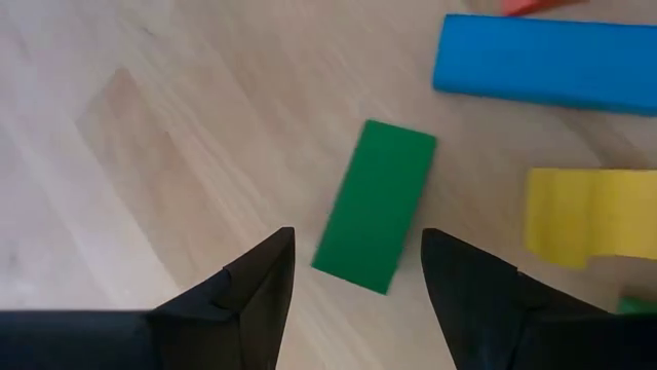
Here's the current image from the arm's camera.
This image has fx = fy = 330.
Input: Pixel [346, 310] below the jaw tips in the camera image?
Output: Yes.
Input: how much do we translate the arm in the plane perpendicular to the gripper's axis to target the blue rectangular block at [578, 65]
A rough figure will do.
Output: Shift 3 in right and 2 in up.
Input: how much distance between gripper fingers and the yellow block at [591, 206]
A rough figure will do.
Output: I'd put it at 3 in.
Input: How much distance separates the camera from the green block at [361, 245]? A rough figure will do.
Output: The green block at [361, 245] sits about 5 in away.
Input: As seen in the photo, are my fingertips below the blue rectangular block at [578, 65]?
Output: Yes.
